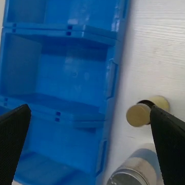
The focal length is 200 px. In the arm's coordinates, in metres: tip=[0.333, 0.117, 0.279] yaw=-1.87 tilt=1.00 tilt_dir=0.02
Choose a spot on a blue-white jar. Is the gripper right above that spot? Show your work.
Blue-white jar: at (131, 183)
Where the gripper would land: (135, 102)
Gap right in the image: about -0.005 m
Gap up in the image: about -0.104 m
Image right, in the arm's axes = (cos(yaw), sin(yaw)) = (cos(-1.87), sin(-1.87)) = (-0.295, -0.956)
Image up, in the arm's axes = (-sin(yaw), cos(yaw)) = (0.956, -0.295)
Move = gap right * image right + gap up * image up = -0.005 * (-0.295, -0.956) + (-0.104) * (0.956, -0.295) = (-0.098, 0.035) m
New position = tip + move = (0.333, 0.117) + (-0.098, 0.035) = (0.235, 0.152) m
Length of the move = sqrt((-0.098)^2 + 0.035^2) = 0.104 m
Lined up (within 0.02 m)? 0.104 >= 0.02, so no
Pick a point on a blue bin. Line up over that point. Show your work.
Blue bin: at (62, 32)
Where the gripper would land: (135, 102)
Gap right in the image: about -0.140 m
Gap up in the image: about 0.119 m
Image right, in the arm's axes = (cos(yaw), sin(yaw)) = (cos(-1.87), sin(-1.87)) = (-0.295, -0.956)
Image up, in the arm's axes = (-sin(yaw), cos(yaw)) = (0.956, -0.295)
Move = gap right * image right + gap up * image up = -0.140 * (-0.295, -0.956) + 0.119 * (0.956, -0.295) = (0.155, 0.099) m
New position = tip + move = (0.333, 0.117) + (0.155, 0.099) = (0.488, 0.216) m
Length of the move = sqrt(0.155^2 + 0.099^2) = 0.184 m
Lined up before the move (within 0.02 m)? 0.184 >= 0.02, so no
